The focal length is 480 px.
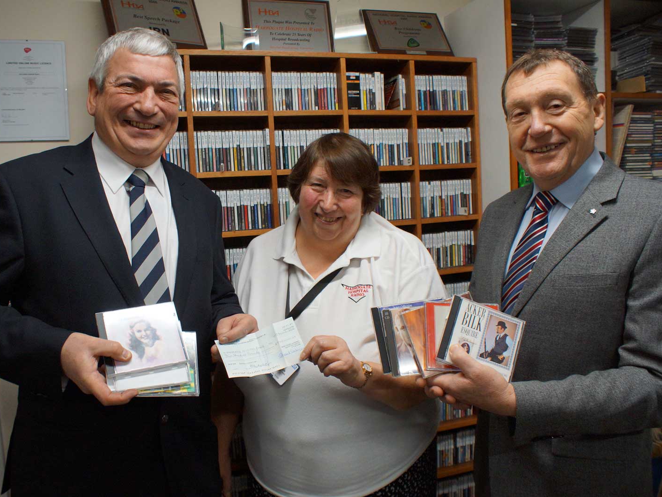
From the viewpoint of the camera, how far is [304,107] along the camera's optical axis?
290 centimetres

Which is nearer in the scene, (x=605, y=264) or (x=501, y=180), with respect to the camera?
(x=605, y=264)

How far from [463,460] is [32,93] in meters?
3.43

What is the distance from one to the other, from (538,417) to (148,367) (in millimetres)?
993

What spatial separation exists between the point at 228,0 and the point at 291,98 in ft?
2.46

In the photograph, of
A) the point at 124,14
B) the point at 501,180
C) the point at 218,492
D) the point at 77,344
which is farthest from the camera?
the point at 501,180

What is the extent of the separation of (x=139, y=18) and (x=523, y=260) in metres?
2.38

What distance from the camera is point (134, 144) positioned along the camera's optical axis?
138cm

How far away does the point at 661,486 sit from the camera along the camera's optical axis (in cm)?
258

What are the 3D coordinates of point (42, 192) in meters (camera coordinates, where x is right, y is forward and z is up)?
(-0.78, 1.27, 0.15)

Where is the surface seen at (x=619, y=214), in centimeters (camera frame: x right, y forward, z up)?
(78, 132, 9)

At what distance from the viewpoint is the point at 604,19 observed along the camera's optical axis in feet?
10.1

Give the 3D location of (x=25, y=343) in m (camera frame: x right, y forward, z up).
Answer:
(-0.73, 1.13, -0.23)

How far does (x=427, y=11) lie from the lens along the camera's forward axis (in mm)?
3432

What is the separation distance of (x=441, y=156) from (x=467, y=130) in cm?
27

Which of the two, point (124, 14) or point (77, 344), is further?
point (124, 14)

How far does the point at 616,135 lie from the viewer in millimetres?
3234

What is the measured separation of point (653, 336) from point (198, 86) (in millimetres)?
2425

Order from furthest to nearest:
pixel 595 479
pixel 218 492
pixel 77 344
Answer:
pixel 218 492
pixel 595 479
pixel 77 344

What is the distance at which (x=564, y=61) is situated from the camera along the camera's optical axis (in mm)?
1402

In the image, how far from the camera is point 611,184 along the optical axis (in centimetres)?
138

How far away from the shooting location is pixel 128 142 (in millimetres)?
1373

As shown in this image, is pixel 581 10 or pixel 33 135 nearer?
pixel 33 135
